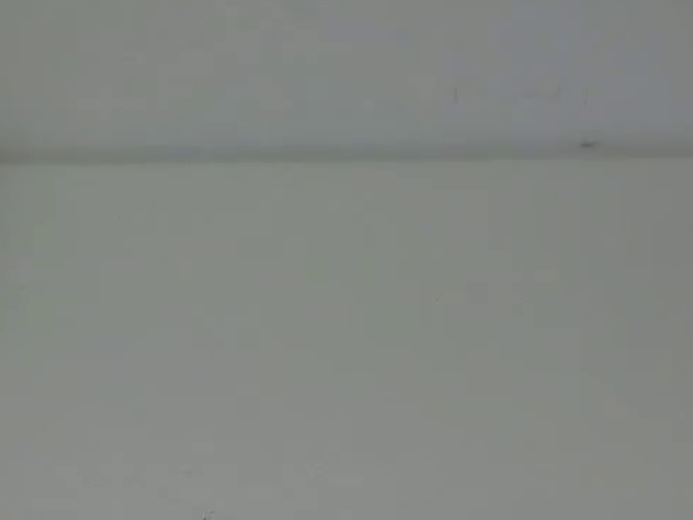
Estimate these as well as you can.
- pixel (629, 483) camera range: 43.7 centimeters.
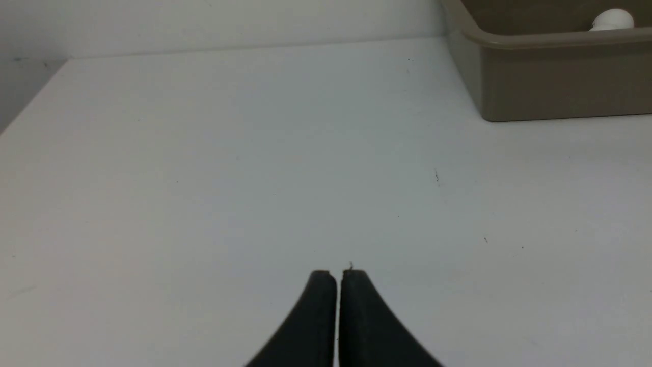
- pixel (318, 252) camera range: 31.3 centimeters.
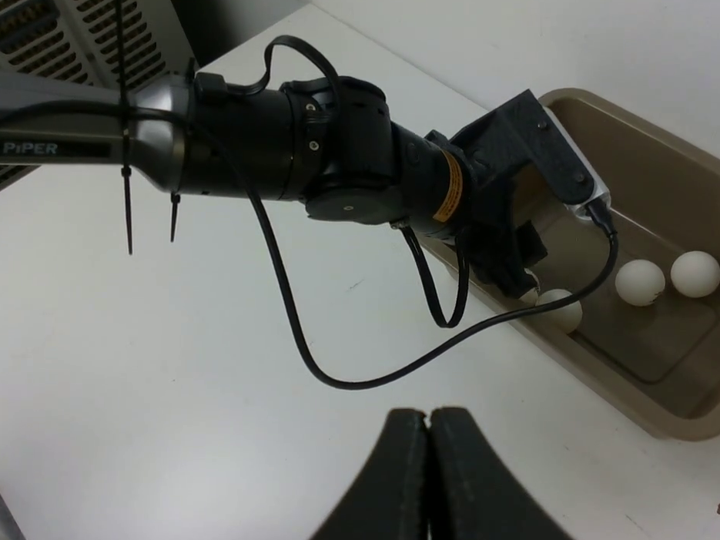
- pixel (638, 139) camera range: 60.8 centimeters.
